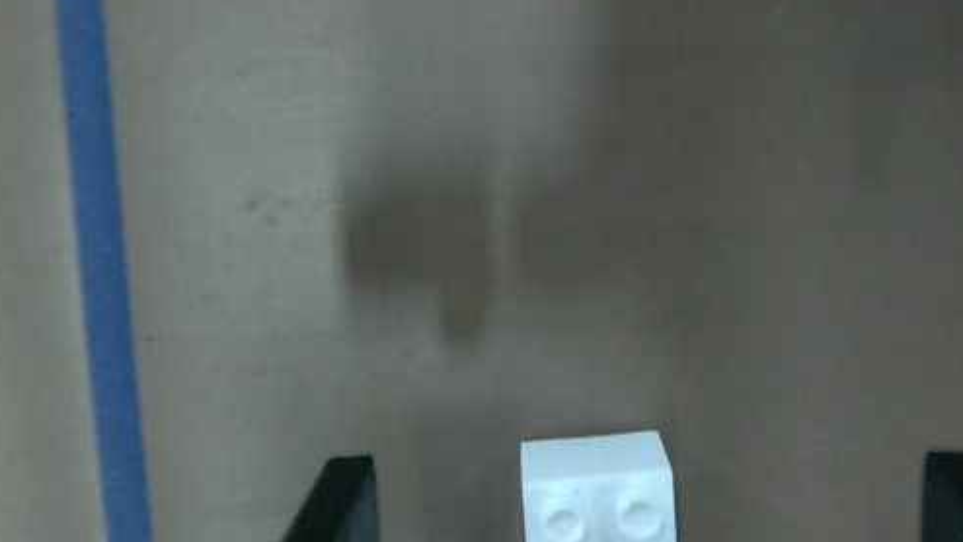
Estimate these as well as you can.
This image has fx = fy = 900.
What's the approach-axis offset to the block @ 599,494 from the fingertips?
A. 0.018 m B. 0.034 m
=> B.
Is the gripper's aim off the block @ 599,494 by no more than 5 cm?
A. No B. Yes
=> B.
